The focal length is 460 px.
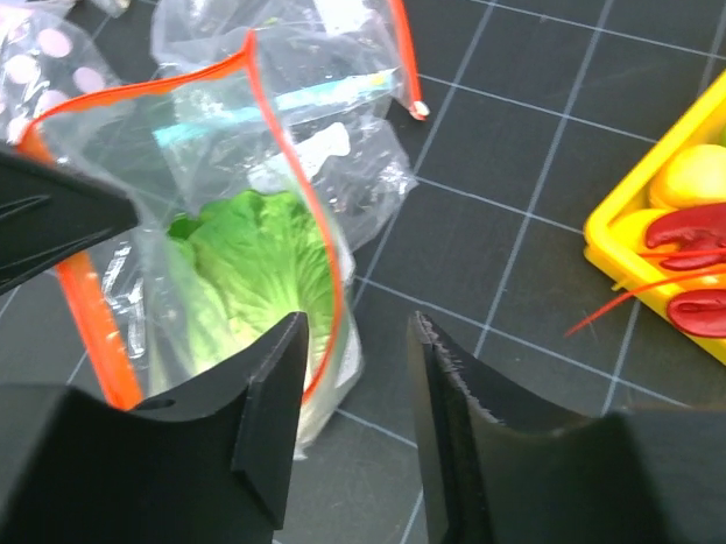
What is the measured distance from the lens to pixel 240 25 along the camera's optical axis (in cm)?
45.0

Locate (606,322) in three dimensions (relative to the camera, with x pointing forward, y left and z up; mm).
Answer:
(364, -195, -40)

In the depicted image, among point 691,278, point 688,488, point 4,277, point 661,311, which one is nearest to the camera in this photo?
point 688,488

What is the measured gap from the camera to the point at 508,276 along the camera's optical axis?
1.260 feet

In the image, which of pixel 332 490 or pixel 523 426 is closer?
pixel 523 426

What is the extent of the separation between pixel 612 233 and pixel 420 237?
151 mm

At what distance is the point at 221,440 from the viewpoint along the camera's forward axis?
60 millimetres

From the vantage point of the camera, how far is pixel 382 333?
0.383 metres

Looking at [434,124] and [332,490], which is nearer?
[332,490]

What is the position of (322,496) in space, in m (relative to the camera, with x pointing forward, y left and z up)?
(0.353, 0.032, -0.174)

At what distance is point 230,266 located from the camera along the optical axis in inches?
11.40

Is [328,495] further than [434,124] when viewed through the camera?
No

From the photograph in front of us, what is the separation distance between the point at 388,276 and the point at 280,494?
30.2 centimetres

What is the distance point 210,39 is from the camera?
1.445ft

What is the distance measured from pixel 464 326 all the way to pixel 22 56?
0.469m

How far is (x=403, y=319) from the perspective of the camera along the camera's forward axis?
0.385 meters

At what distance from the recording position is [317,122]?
1.363ft

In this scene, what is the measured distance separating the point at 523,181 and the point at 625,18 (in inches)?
8.16

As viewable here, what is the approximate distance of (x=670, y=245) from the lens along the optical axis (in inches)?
12.38

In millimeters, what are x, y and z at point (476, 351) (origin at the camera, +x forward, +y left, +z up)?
(370, -92, -64)

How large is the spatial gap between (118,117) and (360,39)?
328 mm

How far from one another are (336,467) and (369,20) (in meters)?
0.421

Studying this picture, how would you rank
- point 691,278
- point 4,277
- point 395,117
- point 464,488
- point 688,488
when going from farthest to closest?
point 395,117
point 691,278
point 4,277
point 464,488
point 688,488
